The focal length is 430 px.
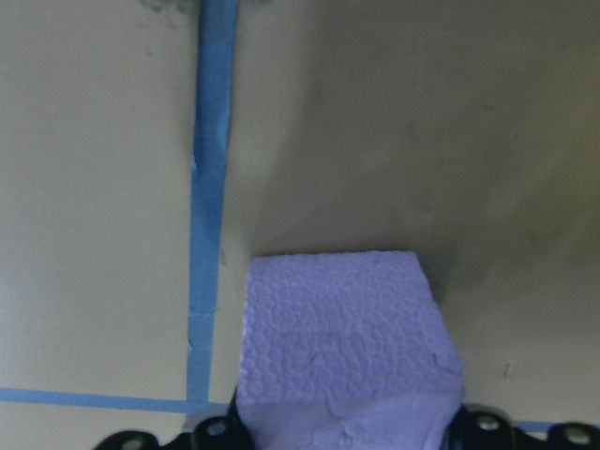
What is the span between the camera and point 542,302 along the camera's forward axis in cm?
17.5

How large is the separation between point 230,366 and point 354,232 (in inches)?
3.38

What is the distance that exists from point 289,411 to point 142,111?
90 millimetres

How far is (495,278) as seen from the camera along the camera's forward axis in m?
0.166

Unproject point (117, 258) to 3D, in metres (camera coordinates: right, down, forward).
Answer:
(-0.066, 0.013, 0.152)

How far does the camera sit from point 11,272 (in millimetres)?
154

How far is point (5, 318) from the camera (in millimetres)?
167

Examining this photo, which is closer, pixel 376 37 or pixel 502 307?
pixel 376 37

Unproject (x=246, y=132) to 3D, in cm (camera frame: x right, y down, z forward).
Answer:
(-1.7, -2.7, 12.8)

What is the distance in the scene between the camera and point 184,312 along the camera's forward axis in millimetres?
169

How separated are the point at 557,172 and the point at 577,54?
37mm

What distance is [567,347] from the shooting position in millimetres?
191

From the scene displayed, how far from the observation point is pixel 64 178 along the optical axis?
0.134m

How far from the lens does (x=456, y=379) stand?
10.7 cm

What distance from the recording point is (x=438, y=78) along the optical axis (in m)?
0.121

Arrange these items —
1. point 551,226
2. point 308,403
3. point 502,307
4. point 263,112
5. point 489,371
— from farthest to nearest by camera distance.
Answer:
point 489,371 > point 502,307 > point 551,226 > point 263,112 > point 308,403

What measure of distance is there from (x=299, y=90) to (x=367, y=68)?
0.064ft

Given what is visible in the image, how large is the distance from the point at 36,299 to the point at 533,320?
0.197 metres

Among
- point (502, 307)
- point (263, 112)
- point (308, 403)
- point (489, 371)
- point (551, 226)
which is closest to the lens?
point (308, 403)

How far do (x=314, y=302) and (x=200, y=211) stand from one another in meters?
0.048

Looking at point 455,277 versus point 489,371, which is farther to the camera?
point 489,371

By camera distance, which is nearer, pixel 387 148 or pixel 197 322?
pixel 387 148

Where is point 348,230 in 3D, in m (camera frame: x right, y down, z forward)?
(0.015, 0.003, 0.150)
